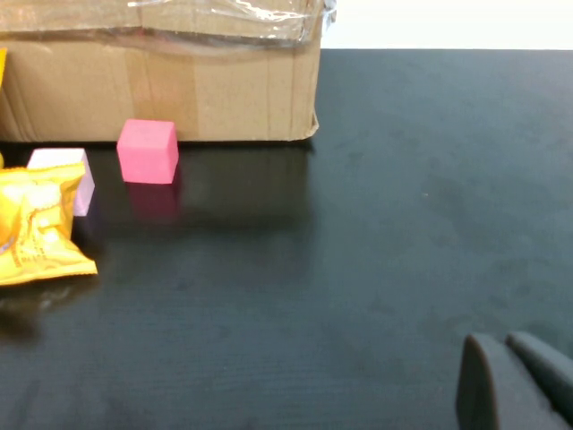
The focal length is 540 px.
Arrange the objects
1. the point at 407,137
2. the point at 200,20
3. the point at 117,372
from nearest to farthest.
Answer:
1. the point at 117,372
2. the point at 200,20
3. the point at 407,137

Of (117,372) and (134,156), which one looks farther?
(134,156)

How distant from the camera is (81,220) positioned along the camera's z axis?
39.8 cm

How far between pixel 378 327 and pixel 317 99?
10.72 inches

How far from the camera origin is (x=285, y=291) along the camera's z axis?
1.173 ft

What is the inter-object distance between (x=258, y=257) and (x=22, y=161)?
0.221 metres

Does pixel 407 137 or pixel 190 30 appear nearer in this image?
pixel 190 30

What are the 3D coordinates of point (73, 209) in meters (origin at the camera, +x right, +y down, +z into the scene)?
(-0.154, -0.013, 0.399)

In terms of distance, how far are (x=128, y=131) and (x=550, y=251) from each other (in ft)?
1.070

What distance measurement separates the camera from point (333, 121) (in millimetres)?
508

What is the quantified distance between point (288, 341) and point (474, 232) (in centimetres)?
17.2

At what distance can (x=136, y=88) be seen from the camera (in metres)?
0.429

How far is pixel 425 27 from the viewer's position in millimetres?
647

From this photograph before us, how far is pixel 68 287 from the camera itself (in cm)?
35.3

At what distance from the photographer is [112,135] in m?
0.460

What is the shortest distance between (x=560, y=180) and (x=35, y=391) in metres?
0.418

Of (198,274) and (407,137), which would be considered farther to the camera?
(407,137)

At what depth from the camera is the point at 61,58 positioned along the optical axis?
1.338 feet

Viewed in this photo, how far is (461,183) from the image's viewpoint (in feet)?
1.470

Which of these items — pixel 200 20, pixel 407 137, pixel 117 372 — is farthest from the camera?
pixel 407 137

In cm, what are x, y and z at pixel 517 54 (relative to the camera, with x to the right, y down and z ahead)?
(26.5, -19.7, 62.5)

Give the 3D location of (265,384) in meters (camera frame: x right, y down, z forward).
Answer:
(-0.011, 0.089, 0.308)

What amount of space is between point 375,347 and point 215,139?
235mm
